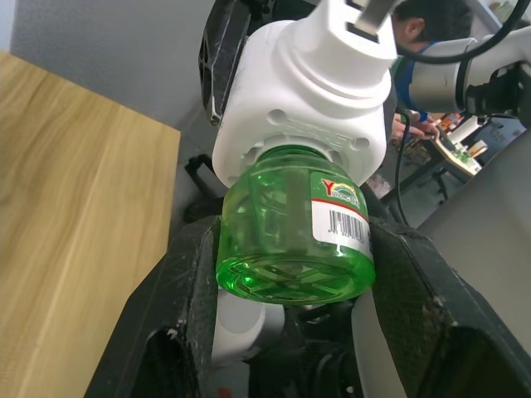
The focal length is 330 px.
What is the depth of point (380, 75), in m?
0.083
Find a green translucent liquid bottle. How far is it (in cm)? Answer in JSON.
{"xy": [295, 236], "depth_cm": 7.4}
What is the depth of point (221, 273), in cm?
8.6
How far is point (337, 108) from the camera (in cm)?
8.8
